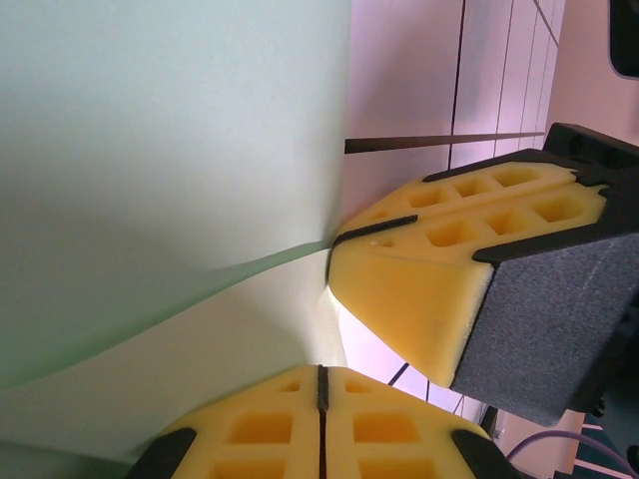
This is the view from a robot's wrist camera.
**Question:** How far is the spot at (x=363, y=120) from where the picture was taken (inches)?
**Answer:** 4.5 inches

**Question:** How far does the spot at (x=118, y=77) lie from the point of view of this shot (inches)?
**Answer:** 2.2 inches

**Question:** Where along the depth axis is the spot at (x=438, y=318), counting from the camera (inches)?
**Answer:** 3.4 inches

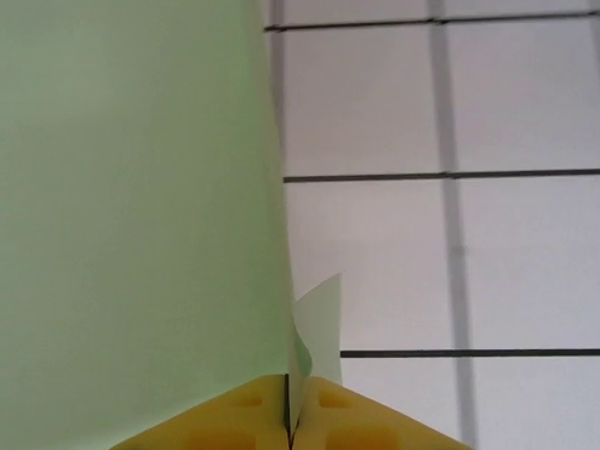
**Question:** How far is the spot at (x=384, y=238) from where the picture was taken (inches)?
**Answer:** 10.8 inches

**Question:** How far does the spot at (x=335, y=235) lie from the point of view of this shot (inches)?
**Answer:** 10.9 inches

**Question:** Where along the depth axis is the spot at (x=376, y=396), counting from the camera (inches)?
**Answer:** 10.2 inches

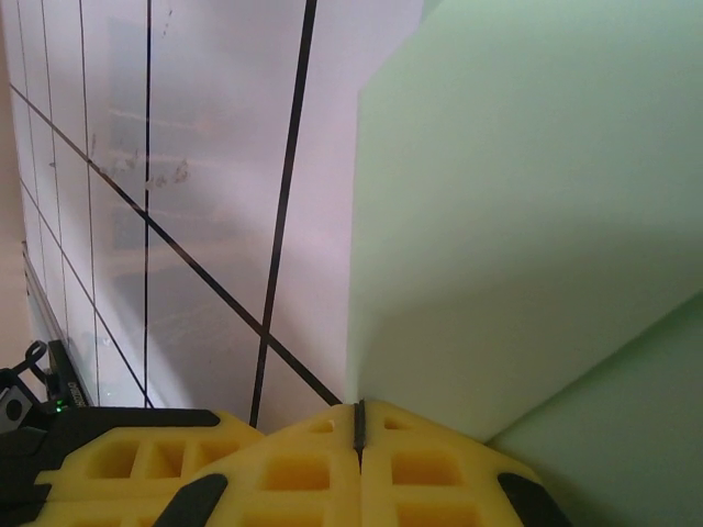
**Question:** How far is the spot at (x=479, y=143) from where the picture was taken (inches)?
**Answer:** 2.6 inches

**Question:** How far does the spot at (x=151, y=439) lie from the point of view of this shot (inches)?
**Answer:** 4.2 inches

**Question:** Where along the depth axis is the spot at (x=20, y=81), counting from the camera (inches)?
**Answer:** 15.8 inches

